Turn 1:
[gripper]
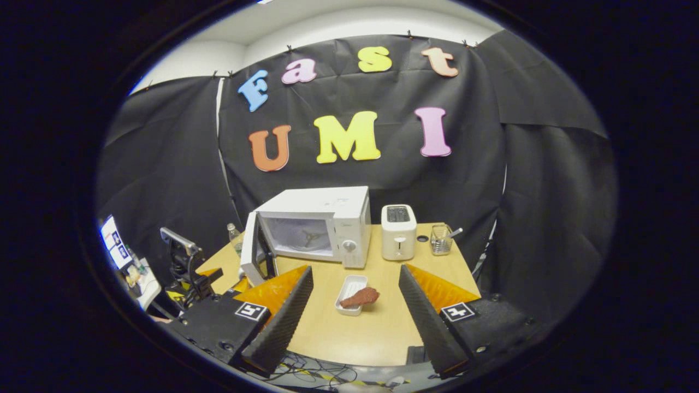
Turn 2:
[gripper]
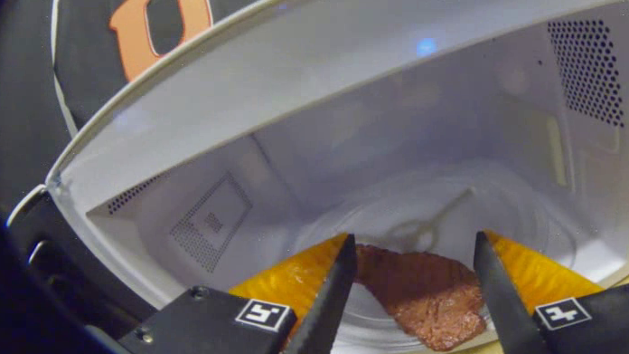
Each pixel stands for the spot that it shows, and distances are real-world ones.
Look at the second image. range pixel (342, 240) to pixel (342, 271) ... 1.1 inches
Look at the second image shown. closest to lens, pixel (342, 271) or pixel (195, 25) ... pixel (342, 271)
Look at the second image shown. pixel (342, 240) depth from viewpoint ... 5.9 inches
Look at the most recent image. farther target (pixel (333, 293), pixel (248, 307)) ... pixel (333, 293)
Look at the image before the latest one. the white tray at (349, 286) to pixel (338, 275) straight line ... 3.1 inches
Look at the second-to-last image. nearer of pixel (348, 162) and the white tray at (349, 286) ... the white tray at (349, 286)
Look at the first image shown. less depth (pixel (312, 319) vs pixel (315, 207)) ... pixel (312, 319)
